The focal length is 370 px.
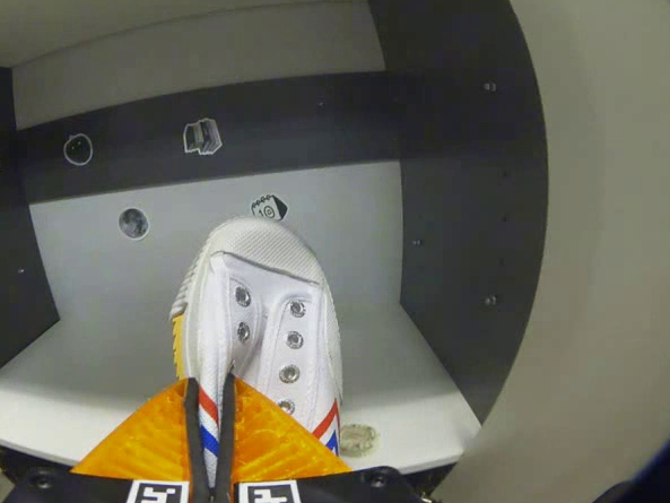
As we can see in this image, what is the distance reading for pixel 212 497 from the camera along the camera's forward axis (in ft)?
0.22

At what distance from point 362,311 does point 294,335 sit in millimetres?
312

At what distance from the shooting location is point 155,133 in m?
0.36

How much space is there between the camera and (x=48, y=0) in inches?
6.85

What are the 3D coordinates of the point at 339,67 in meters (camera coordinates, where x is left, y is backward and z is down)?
(-0.022, -0.380, -0.244)

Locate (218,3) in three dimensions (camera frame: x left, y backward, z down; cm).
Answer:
(10.5, -30.9, -32.8)

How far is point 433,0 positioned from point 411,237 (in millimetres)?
293

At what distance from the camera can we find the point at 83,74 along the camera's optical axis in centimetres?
31.0

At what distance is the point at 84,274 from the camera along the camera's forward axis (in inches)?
15.36

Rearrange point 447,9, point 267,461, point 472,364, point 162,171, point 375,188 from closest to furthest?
point 267,461 < point 447,9 < point 472,364 < point 162,171 < point 375,188

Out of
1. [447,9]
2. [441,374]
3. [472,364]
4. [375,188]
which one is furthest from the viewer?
[375,188]

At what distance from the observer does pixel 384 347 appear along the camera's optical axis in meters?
0.38

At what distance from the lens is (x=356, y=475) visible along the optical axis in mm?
76

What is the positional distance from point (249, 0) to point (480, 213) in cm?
35.8

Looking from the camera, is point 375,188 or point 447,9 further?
point 375,188

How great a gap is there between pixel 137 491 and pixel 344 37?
1.567 ft

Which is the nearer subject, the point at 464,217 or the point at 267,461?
the point at 267,461

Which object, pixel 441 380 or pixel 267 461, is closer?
pixel 267 461

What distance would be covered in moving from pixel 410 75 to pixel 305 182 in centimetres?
18.8

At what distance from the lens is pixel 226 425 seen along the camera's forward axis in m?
0.10

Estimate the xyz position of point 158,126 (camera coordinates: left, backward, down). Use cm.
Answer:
(19.8, -35.8, -16.9)

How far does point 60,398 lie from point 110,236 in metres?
0.24

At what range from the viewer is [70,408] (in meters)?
0.23
